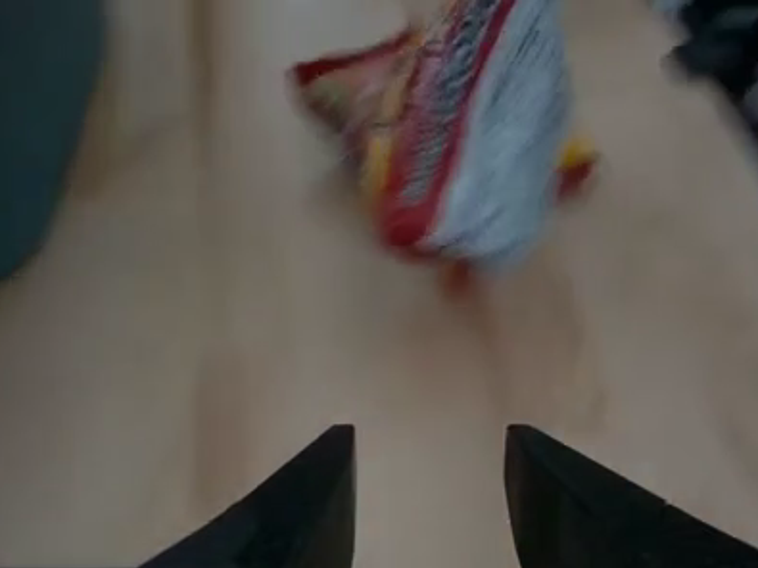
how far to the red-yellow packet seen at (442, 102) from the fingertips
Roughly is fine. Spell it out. sixteen centimetres
